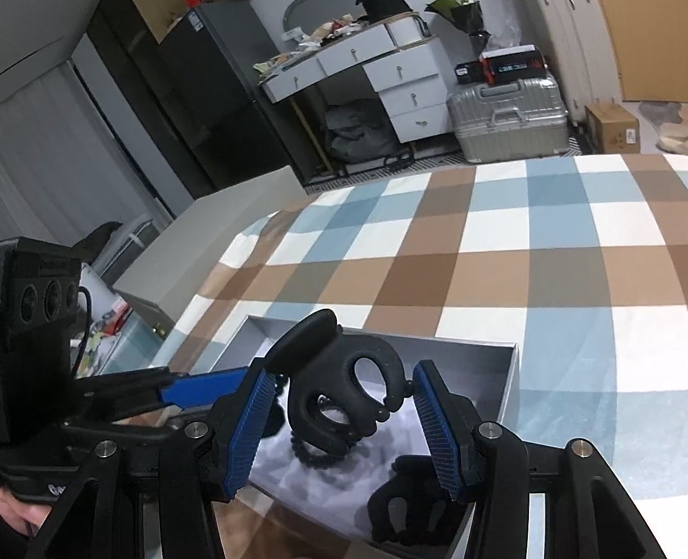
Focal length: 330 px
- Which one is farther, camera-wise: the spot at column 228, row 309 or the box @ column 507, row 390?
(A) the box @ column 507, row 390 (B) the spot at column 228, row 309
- B
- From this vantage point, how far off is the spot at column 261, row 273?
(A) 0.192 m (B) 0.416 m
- B
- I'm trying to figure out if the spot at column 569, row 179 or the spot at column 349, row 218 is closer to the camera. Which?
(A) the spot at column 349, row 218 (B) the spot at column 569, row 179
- B
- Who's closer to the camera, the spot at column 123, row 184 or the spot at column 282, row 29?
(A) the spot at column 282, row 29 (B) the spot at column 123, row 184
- A
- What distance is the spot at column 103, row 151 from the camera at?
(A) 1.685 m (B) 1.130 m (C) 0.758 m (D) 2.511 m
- D
